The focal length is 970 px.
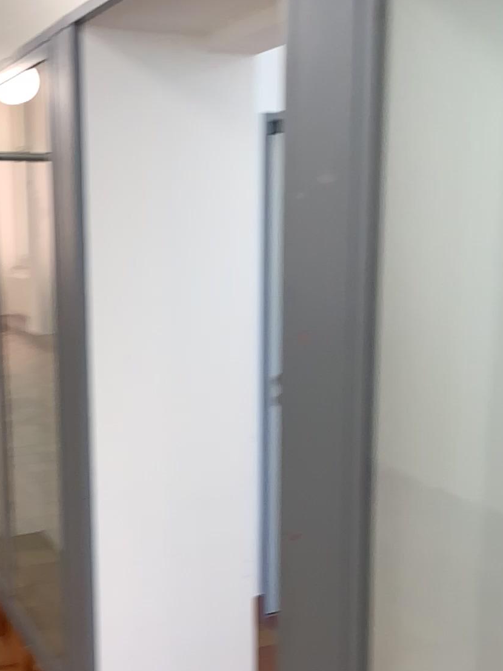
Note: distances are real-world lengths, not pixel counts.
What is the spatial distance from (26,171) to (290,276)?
291 centimetres

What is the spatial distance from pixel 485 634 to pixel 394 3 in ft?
3.71

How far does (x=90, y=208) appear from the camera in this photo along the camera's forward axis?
266 centimetres

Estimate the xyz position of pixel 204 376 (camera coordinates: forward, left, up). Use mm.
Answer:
(2850, 140, -120)

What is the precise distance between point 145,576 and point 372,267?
1.61 metres

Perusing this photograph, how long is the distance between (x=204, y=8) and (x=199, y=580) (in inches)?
64.7

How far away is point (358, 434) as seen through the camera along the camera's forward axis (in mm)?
1555

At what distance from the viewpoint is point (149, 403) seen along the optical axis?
2.80 meters

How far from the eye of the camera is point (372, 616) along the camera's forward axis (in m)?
1.71

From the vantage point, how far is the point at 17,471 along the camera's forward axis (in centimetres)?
380

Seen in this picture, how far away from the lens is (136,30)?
2619 millimetres

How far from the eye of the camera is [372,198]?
60.9 inches

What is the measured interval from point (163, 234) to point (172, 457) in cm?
65

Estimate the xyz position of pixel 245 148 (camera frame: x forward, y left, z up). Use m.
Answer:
(2.83, 0.02, 0.54)

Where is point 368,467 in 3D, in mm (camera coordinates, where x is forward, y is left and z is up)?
(1629, -194, -221)

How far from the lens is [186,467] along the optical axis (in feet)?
9.40

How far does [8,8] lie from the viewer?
3077 mm
